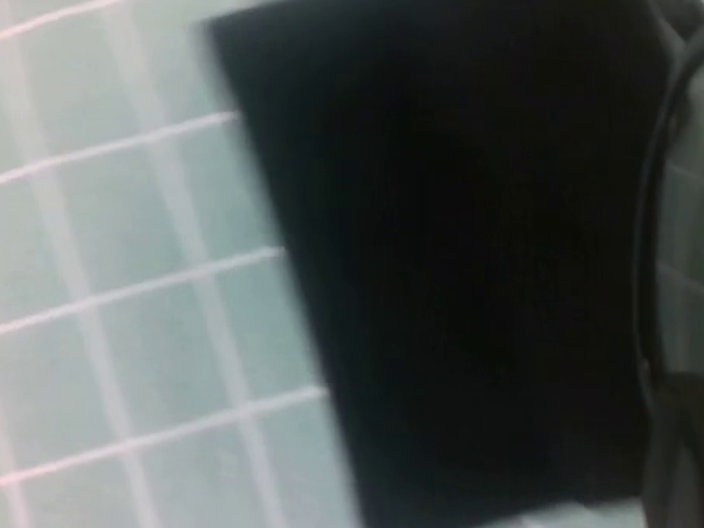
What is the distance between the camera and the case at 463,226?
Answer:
The range from the camera to the case at 463,226 is 29.5 centimeters.
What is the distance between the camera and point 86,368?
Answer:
The range from the camera to point 86,368 is 32.2 centimeters.
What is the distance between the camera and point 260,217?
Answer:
The range from the camera to point 260,217 is 32.7 centimeters.
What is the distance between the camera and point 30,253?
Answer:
The range from the camera to point 30,253 is 32.9 centimeters.
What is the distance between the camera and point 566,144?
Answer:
The range from the camera to point 566,144 is 29.7 centimeters.
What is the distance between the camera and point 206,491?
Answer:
The range from the camera to point 206,491 is 31.5 centimeters.
